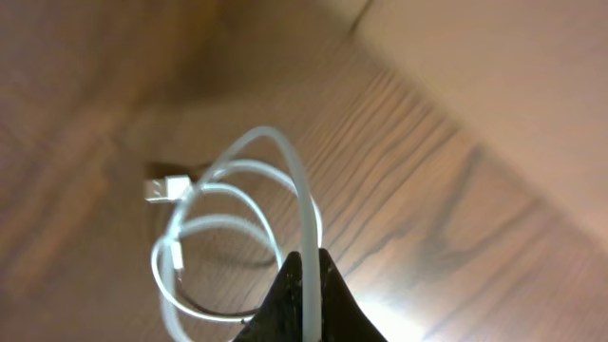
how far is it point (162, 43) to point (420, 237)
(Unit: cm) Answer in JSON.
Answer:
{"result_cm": 22.2}
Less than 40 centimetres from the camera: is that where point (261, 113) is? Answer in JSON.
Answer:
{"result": true}
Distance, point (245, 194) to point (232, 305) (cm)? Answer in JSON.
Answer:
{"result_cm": 7.8}
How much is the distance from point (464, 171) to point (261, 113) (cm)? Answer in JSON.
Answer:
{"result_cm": 15.2}
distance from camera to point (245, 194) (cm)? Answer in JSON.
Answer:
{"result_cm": 20.9}
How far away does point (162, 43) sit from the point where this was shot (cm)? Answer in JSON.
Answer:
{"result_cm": 20.1}
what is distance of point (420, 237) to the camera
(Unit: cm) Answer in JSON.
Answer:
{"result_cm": 22.3}
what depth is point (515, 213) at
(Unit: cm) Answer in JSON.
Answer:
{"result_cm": 23.0}
